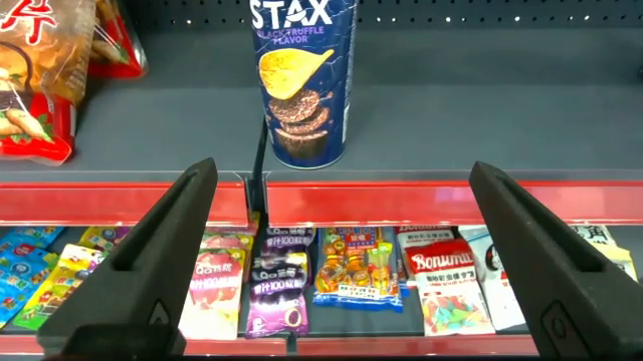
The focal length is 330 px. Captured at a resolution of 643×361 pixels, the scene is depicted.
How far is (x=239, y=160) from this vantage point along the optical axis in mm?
292

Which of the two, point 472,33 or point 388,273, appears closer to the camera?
point 472,33

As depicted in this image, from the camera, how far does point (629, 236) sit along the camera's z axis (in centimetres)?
69.5

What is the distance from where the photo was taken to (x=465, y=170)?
10.76 inches

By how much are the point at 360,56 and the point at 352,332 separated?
46.1cm

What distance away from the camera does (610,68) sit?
0.39 meters

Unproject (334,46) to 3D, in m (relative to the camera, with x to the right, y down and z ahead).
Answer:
(0.009, -0.090, 0.211)

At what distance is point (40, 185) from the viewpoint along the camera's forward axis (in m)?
0.29

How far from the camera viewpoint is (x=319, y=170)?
0.27 metres

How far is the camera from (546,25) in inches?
18.38

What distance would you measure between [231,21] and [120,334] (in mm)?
495

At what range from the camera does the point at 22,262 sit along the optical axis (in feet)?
2.22

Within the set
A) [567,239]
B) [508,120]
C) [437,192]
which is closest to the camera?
[567,239]

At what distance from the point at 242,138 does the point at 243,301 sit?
40.7cm

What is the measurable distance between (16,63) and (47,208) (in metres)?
0.13

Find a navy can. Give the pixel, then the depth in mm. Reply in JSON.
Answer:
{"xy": [300, 90], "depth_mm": 227}

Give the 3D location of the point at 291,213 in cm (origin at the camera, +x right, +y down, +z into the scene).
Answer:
(-2.4, 2.3, 27.7)

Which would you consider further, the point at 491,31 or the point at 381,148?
the point at 491,31
